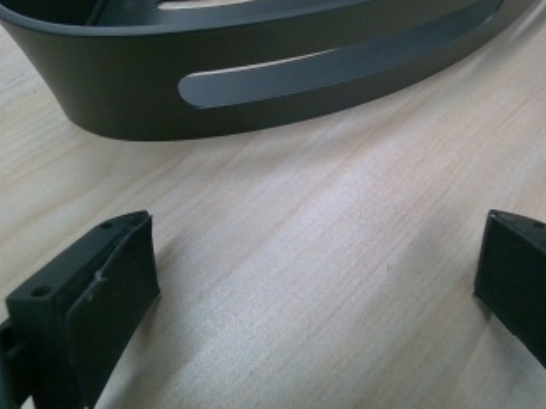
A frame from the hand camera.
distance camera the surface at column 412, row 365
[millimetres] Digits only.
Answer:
90
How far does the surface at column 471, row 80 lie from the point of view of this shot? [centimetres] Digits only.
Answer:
13.5
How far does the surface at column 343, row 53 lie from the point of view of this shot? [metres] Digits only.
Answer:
0.140
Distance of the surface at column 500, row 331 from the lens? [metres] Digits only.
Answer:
0.093
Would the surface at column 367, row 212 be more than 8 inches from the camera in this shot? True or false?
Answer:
False
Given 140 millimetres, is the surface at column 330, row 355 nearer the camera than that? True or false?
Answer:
True
